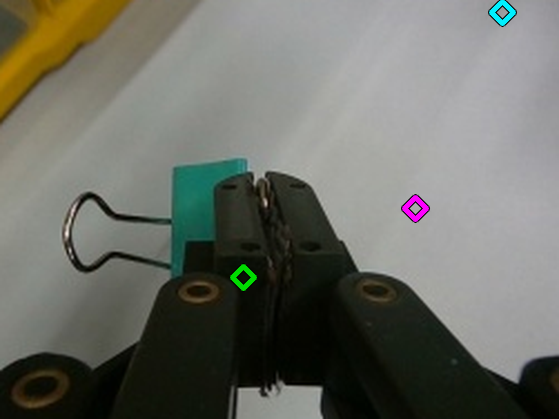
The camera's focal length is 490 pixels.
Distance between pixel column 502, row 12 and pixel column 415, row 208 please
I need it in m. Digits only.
0.134
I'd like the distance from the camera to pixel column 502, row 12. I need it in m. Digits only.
0.288
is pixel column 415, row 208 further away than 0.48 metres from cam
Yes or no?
No.
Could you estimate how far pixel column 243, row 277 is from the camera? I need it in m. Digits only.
0.081
